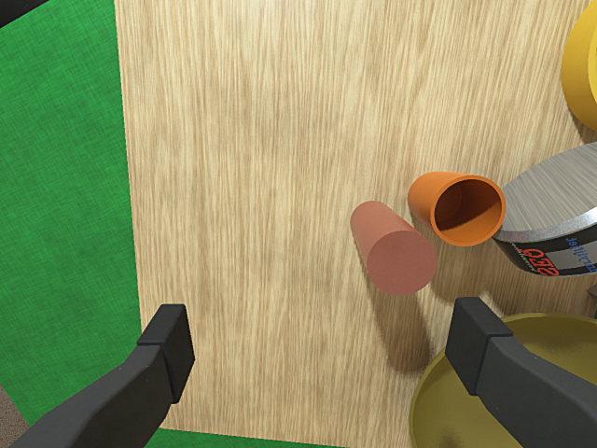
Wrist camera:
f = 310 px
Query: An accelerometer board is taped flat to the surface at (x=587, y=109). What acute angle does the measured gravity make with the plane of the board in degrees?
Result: About 2°.
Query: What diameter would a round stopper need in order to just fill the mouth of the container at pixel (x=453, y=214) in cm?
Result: About 3.7 cm.
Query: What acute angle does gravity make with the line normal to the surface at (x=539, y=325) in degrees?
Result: About 37°.
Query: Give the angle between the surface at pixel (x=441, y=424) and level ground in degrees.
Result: About 33°.
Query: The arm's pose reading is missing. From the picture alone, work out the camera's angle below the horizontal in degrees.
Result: About 76°.
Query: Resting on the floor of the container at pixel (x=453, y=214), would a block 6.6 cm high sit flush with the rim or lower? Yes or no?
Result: No.
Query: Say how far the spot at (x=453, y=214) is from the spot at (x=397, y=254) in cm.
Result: About 9.9 cm.
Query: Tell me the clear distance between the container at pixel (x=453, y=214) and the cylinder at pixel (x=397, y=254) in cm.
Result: About 1.0 cm.
